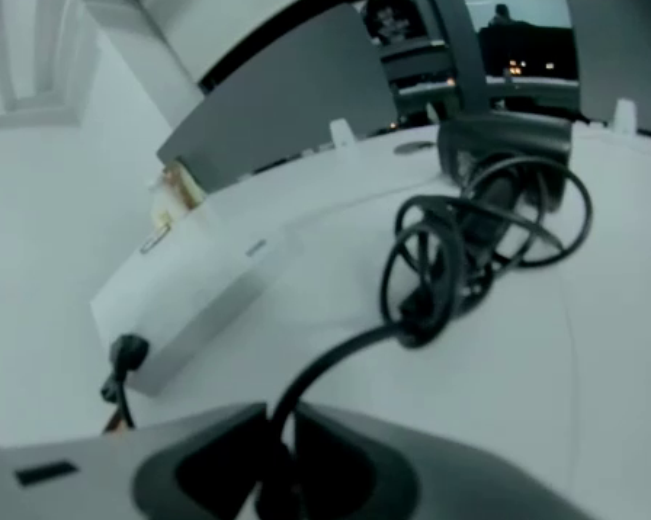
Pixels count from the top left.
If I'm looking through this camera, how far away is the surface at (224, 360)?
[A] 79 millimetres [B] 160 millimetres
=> [B]
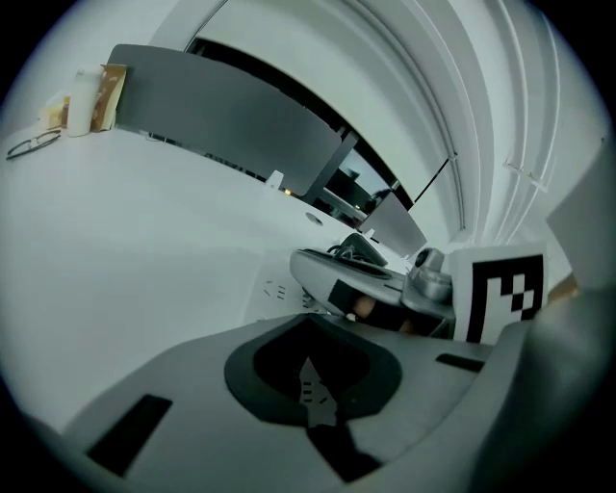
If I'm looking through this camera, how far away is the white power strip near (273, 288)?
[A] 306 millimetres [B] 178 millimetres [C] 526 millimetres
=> [B]
